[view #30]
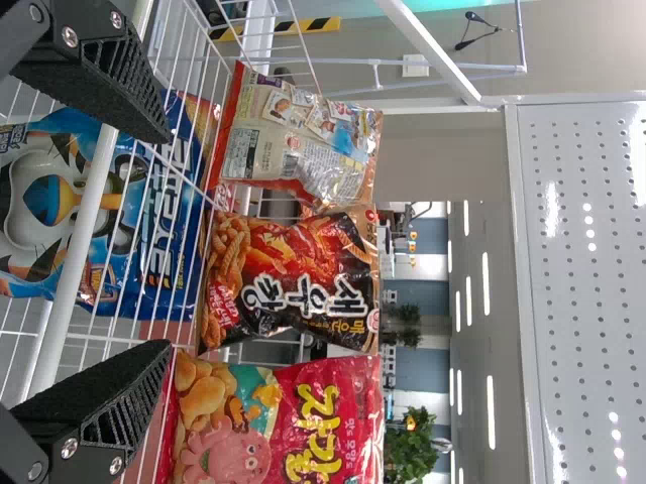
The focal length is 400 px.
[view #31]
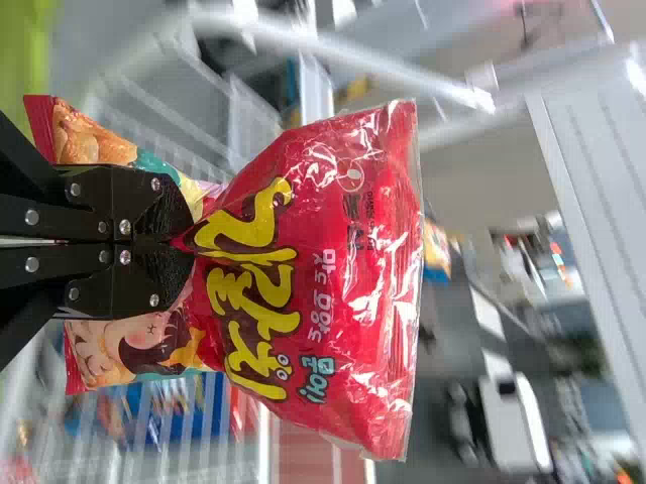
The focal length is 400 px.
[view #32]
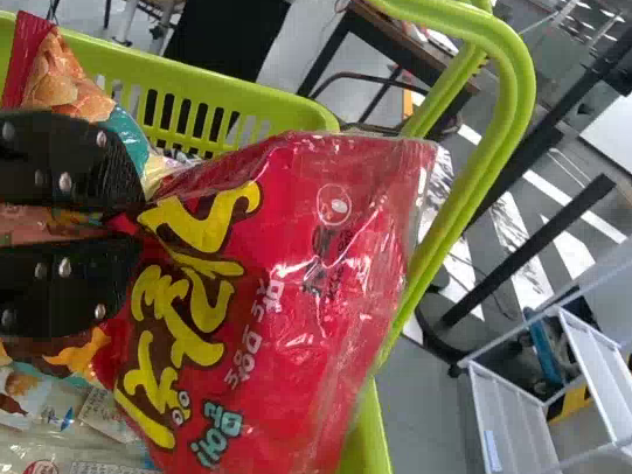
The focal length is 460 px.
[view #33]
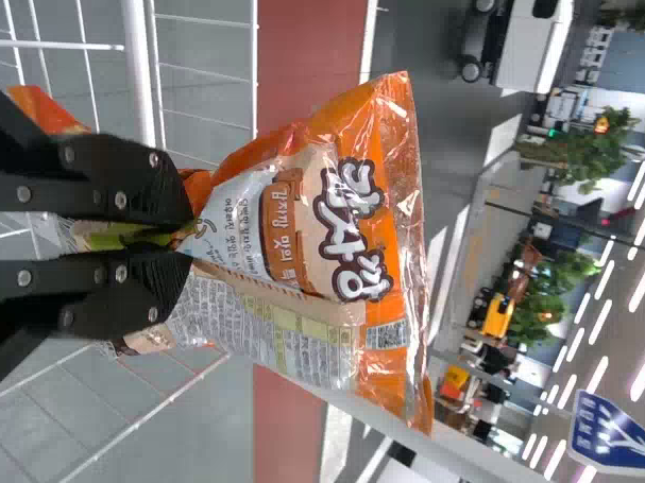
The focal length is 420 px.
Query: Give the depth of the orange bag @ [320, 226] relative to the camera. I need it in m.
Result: 0.148
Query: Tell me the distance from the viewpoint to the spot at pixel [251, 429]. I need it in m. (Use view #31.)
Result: 0.431
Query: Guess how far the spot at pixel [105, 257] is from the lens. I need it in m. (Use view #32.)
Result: 0.149
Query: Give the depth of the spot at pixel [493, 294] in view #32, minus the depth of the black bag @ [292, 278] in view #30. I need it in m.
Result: 2.103
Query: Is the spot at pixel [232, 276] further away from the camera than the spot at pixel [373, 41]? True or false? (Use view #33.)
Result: False
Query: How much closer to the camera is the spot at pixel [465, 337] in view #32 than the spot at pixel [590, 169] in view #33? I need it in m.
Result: 4.589
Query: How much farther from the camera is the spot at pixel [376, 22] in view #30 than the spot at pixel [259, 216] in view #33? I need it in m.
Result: 1.765
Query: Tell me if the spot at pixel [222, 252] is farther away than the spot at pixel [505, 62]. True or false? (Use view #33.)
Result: False
